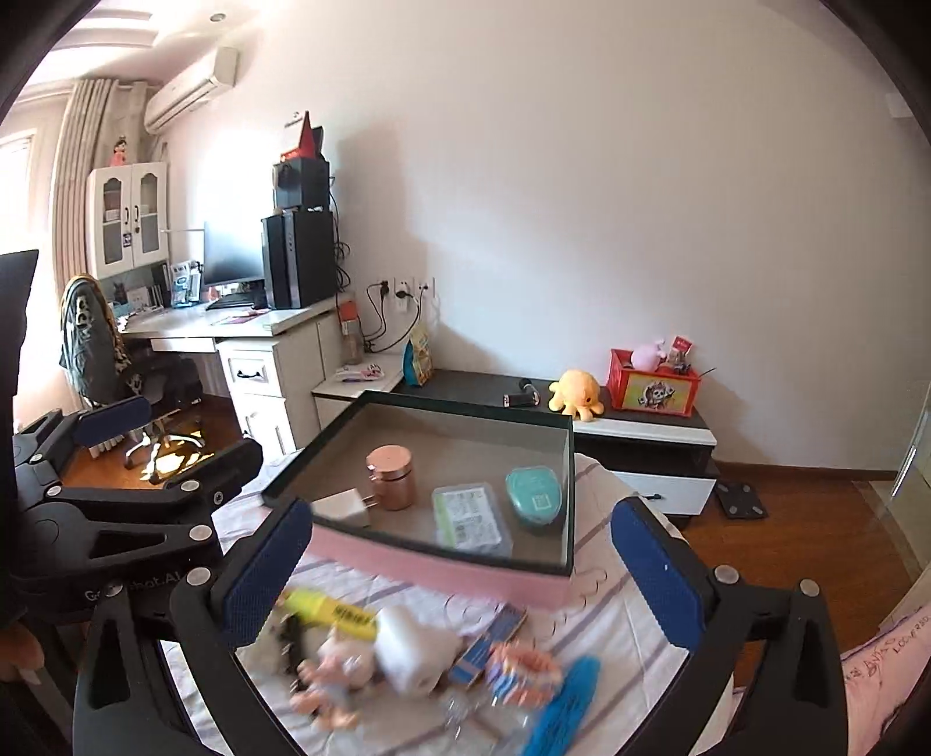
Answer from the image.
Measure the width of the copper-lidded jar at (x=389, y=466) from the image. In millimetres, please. About 44 mm across.
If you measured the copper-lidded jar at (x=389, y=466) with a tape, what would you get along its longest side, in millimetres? Roughly 68 mm at its longest.
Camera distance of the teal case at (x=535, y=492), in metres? It's about 0.339 m away.
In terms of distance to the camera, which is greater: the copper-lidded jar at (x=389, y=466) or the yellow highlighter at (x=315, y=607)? Looks like the copper-lidded jar.
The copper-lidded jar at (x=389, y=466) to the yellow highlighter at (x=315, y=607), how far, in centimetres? roughly 15.6 cm
